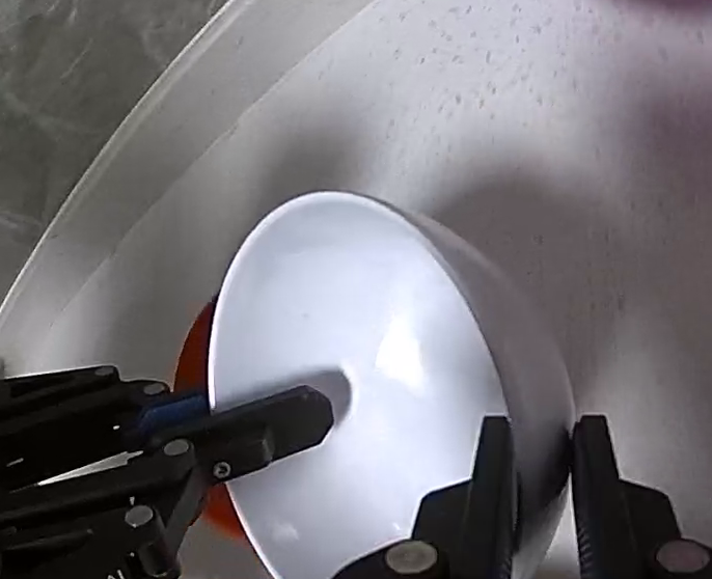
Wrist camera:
Find the white bowl. Give the pixel, then the depth in metres.
[371, 342], 0.180 metres
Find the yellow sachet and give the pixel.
Not in this picture
